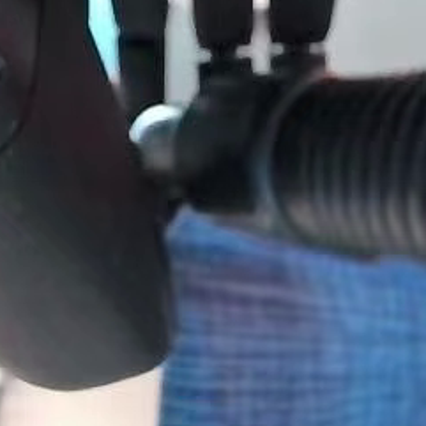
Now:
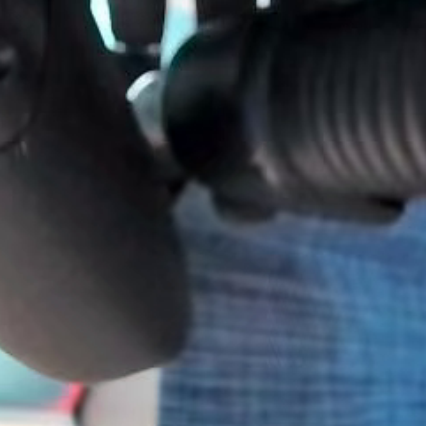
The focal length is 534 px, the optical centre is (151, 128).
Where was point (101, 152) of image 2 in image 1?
moved
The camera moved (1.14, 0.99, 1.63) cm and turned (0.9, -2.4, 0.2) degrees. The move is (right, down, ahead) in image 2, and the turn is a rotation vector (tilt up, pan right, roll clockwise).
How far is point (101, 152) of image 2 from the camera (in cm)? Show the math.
In image 1: it moved, so can't triangulate
Depth ≈ 7.1 cm
